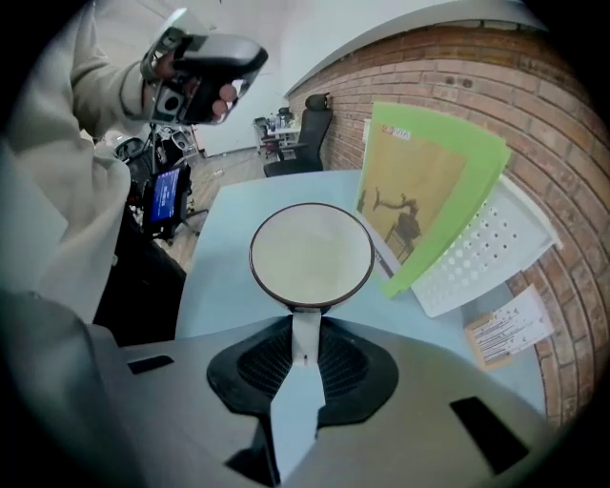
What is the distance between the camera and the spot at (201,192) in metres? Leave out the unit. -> 2.117
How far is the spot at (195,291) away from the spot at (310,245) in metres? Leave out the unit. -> 0.281
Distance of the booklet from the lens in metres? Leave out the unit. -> 0.111
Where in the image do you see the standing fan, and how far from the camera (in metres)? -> not in view
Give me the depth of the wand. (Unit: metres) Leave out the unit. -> wand not visible
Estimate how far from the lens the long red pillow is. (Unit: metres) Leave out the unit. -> long red pillow not found
